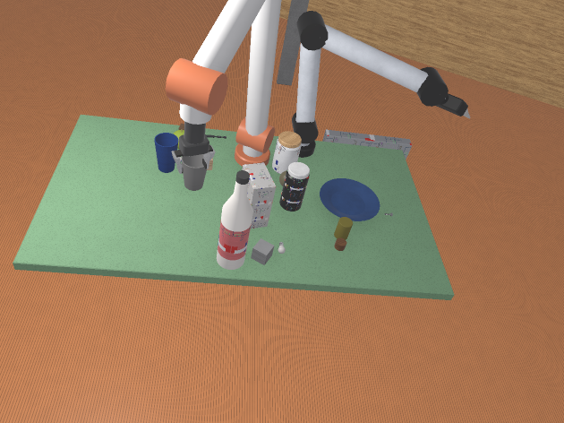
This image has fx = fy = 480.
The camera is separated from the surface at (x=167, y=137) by 1.46m.
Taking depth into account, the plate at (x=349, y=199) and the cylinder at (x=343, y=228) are 0.19m apart.
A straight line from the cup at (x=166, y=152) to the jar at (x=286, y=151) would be 0.37m long.
